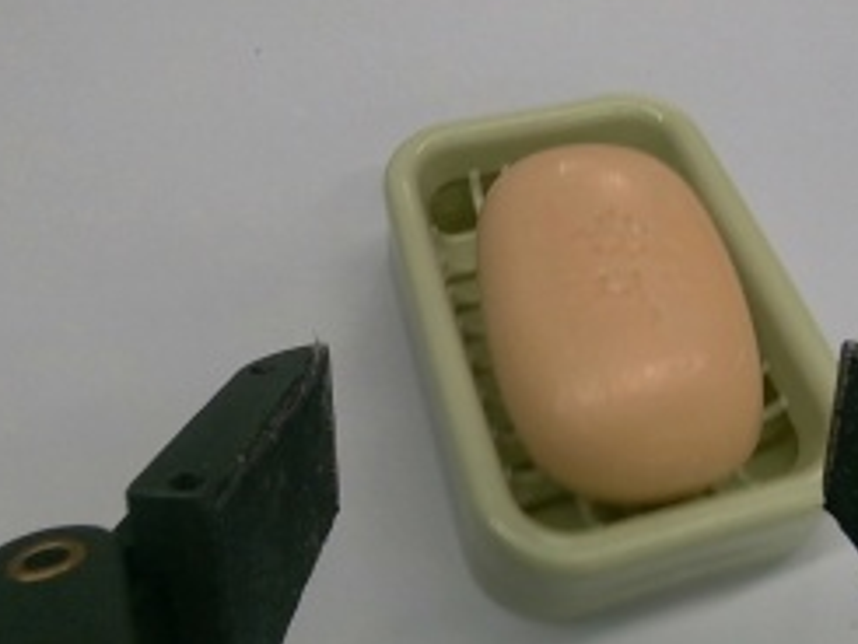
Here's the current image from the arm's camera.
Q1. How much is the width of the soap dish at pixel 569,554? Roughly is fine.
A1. 9 centimetres

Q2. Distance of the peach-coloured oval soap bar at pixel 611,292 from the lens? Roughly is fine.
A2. 16 centimetres

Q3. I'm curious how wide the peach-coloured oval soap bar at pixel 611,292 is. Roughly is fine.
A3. 6 centimetres

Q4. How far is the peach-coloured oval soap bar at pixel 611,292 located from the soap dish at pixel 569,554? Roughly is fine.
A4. 5 centimetres

